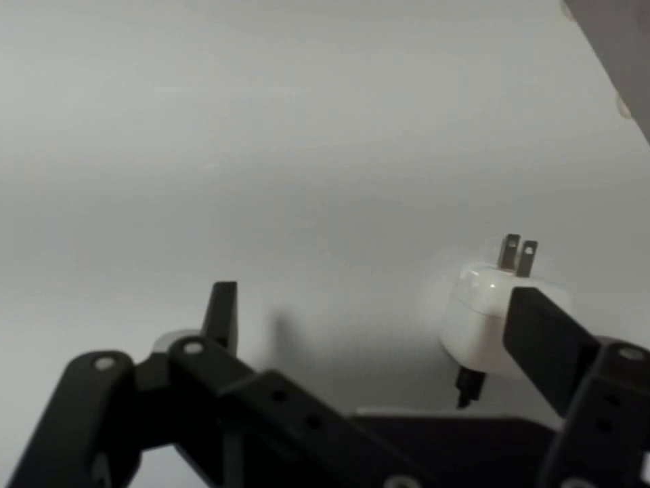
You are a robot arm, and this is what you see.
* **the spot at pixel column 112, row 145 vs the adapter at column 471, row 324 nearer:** the spot at pixel column 112, row 145
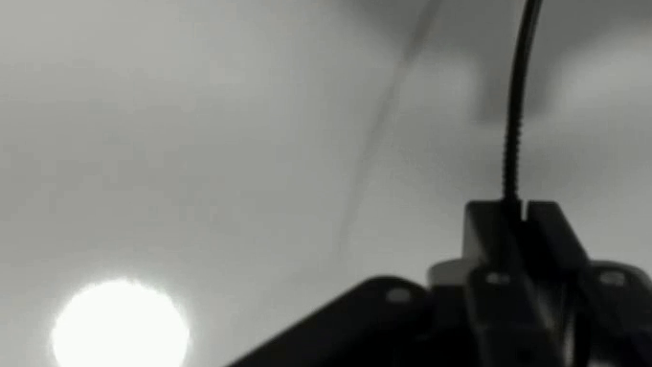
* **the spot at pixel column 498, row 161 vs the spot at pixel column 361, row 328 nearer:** the spot at pixel column 361, row 328
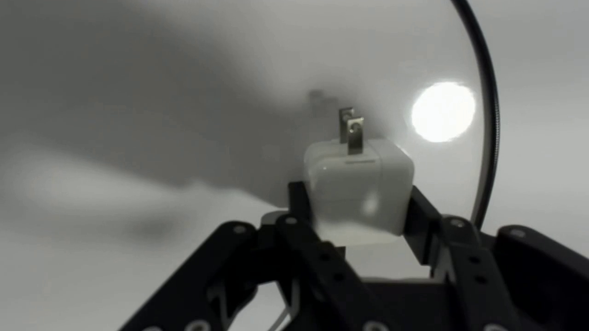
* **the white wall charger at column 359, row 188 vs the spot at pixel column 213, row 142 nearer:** the white wall charger at column 359, row 188
